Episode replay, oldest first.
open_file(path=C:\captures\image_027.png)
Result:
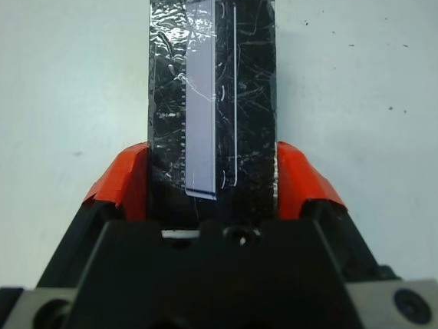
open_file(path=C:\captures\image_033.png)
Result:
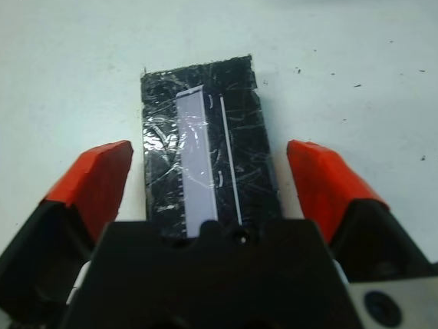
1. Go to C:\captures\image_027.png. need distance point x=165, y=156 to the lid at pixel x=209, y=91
about 4 cm
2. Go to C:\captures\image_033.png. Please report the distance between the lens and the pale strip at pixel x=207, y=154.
about 10 cm
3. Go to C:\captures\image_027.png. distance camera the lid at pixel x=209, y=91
about 11 cm
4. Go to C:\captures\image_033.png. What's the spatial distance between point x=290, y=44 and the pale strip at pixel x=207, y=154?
about 9 cm
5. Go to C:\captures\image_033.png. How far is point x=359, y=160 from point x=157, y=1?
about 17 cm
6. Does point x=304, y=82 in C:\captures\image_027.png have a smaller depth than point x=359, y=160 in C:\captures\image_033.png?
no
